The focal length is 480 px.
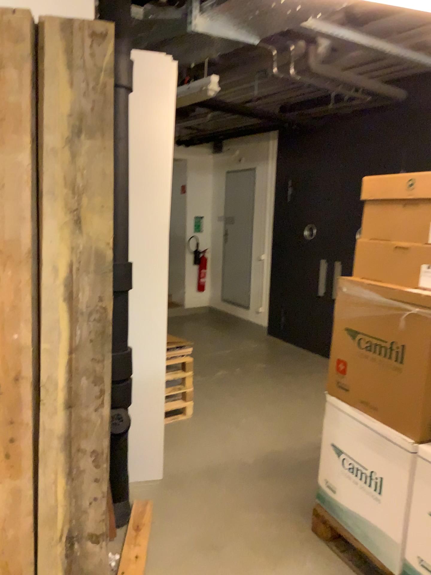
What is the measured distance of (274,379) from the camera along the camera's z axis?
15.8 feet

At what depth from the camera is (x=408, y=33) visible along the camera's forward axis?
10.5 feet

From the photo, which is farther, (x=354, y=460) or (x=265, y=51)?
(x=265, y=51)

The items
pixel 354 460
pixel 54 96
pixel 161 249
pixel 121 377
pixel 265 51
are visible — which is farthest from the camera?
pixel 265 51

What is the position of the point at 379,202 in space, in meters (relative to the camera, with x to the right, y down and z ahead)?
(0.81, -0.39, 2.35)

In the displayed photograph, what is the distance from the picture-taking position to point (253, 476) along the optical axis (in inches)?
123

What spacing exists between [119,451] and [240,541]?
0.77m

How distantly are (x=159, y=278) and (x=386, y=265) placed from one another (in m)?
1.22

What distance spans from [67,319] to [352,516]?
166 cm

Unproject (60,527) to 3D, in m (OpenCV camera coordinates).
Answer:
(-0.62, 1.00, 1.93)

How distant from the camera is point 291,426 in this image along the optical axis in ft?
12.7

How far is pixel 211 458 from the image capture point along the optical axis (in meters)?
3.33

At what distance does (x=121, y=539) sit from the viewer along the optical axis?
7.12ft

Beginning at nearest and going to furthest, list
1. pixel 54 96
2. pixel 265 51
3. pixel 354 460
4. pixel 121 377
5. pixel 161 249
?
pixel 54 96
pixel 354 460
pixel 121 377
pixel 161 249
pixel 265 51

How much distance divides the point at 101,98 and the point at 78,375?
1.14 m

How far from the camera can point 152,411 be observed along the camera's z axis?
288 centimetres

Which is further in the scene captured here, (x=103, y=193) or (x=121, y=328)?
(x=121, y=328)

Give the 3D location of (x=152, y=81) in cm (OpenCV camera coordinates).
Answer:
(-34, -109, 261)

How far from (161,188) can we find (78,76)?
829 mm

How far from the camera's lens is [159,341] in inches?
111

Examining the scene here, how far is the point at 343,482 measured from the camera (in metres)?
2.40

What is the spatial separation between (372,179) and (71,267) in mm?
1509

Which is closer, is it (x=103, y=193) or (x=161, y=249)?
(x=103, y=193)
